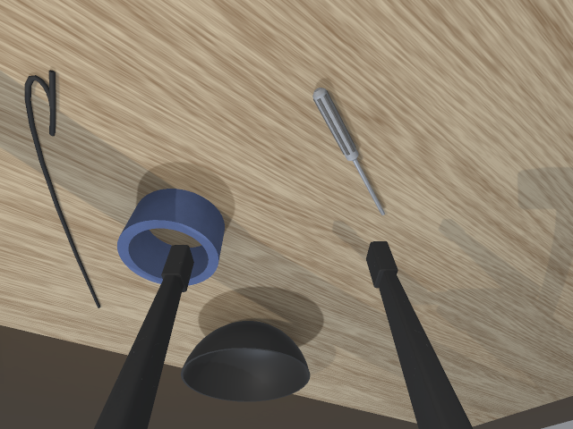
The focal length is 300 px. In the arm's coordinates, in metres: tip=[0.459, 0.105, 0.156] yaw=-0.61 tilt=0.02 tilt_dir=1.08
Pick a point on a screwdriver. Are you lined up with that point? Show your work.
Screwdriver: at (341, 135)
Where the gripper would land: (278, 131)
Gap right in the image: about 0.054 m
Gap up in the image: about 0.001 m
Image right, in the arm's axes = (cos(yaw), sin(yaw)) = (cos(-0.61), sin(-0.61)) = (0.820, -0.573)
Image up, in the arm's axes = (-sin(yaw), cos(yaw)) = (0.573, 0.820)
Move = gap right * image right + gap up * image up = 0.054 * (0.820, -0.573) + 0.001 * (0.573, 0.820) = (0.045, -0.030) m
New position = tip + move = (0.459, 0.105) + (0.045, -0.030) = (0.504, 0.075) m
Length of the move = sqrt(0.045^2 + (-0.030)^2) = 0.054 m
Lined up (within 0.02 m)? 0.054 >= 0.02, so no
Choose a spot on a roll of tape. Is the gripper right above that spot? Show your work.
Roll of tape: at (175, 216)
Where the gripper would land: (278, 131)
Gap right in the image: about -0.094 m
Gap up in the image: about -0.063 m
Image right, in the arm's axes = (cos(yaw), sin(yaw)) = (cos(-0.61), sin(-0.61)) = (0.820, -0.573)
Image up, in the arm's axes = (-sin(yaw), cos(yaw)) = (0.573, 0.820)
Move = gap right * image right + gap up * image up = -0.094 * (0.820, -0.573) + (-0.063) * (0.573, 0.820) = (-0.113, 0.002) m
New position = tip + move = (0.459, 0.105) + (-0.113, 0.002) = (0.346, 0.107) m
Length of the move = sqrt((-0.113)^2 + 0.002^2) = 0.113 m
Lined up (within 0.02 m)? 0.113 >= 0.02, so no
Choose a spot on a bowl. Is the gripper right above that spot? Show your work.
Bowl: at (244, 365)
Where the gripper would land: (278, 131)
Gap right in the image: about -0.062 m
Gap up in the image: about -0.417 m
Image right, in the arm's axes = (cos(yaw), sin(yaw)) = (cos(-0.61), sin(-0.61)) = (0.820, -0.573)
Image up, in the arm's axes = (-sin(yaw), cos(yaw)) = (0.573, 0.820)
Move = gap right * image right + gap up * image up = -0.062 * (0.820, -0.573) + (-0.417) * (0.573, 0.820) = (-0.290, -0.306) m
New position = tip + move = (0.459, 0.105) + (-0.290, -0.306) = (0.169, -0.201) m
Length of the move = sqrt((-0.290)^2 + (-0.306)^2) = 0.422 m
Lined up (within 0.02 m)? 0.422 >= 0.02, so no
